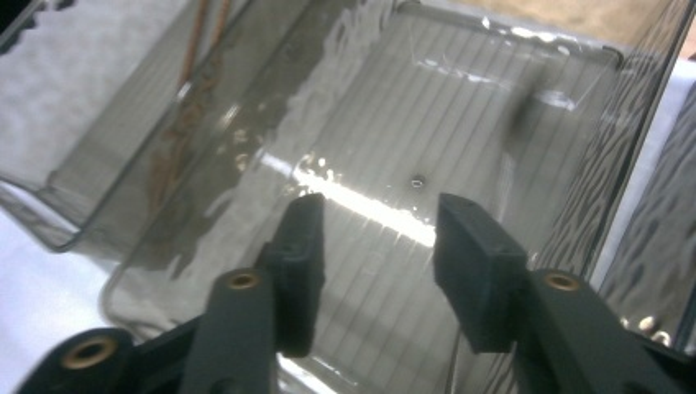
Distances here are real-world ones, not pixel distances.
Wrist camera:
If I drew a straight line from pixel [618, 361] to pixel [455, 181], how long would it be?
My estimate is 16.4 centimeters.
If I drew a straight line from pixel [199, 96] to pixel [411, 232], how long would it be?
My estimate is 13.4 centimeters.
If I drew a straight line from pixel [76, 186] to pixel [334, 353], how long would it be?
My estimate is 23.1 centimeters.
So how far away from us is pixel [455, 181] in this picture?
About 20.8 centimeters from the camera.
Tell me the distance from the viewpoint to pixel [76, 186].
Somewhere near 26.7 centimeters.
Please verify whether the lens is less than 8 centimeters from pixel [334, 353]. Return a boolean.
False
